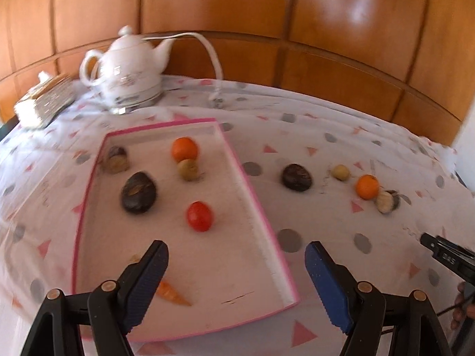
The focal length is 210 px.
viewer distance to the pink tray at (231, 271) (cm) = 18.7
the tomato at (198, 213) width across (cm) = 2.9
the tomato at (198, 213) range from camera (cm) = 20.2
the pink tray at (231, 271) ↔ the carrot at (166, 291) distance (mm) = 63
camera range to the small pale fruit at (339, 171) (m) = 0.309
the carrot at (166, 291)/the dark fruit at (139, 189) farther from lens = dark fruit
